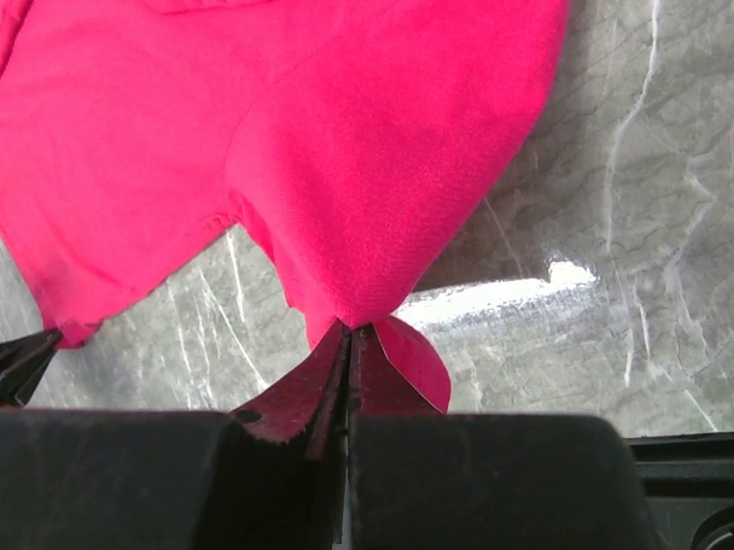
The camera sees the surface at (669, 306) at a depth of 17.1 centimeters.
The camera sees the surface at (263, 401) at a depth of 8.5 centimeters.
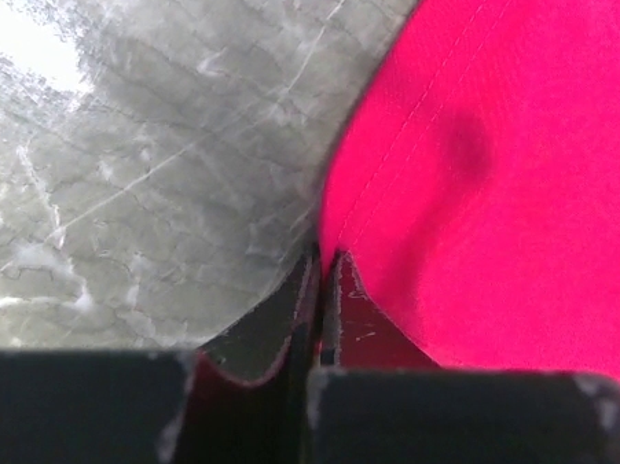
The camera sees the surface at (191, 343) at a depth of 15.9 centimeters.
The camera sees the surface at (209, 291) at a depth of 15.2 centimeters.
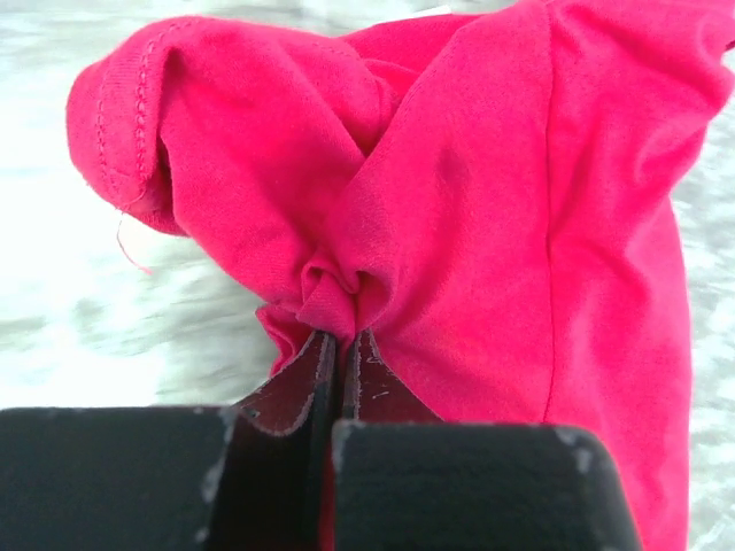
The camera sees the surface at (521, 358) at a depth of 15.7 centimeters.
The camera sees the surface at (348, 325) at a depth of 13.5 centimeters.
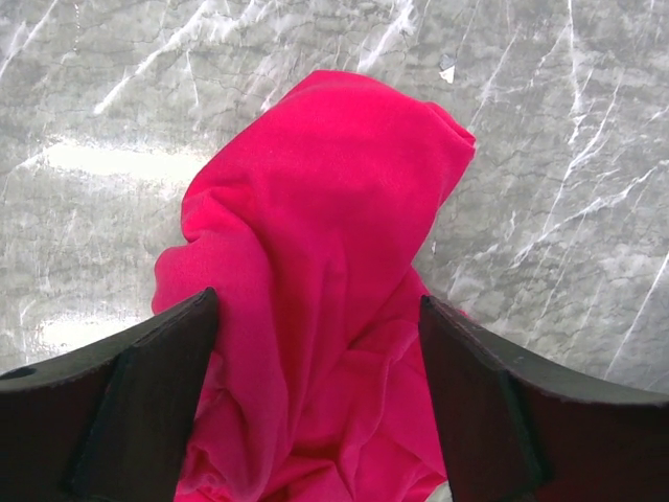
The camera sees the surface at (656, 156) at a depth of 28.3 centimeters.
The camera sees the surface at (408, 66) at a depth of 23.8 centimeters.
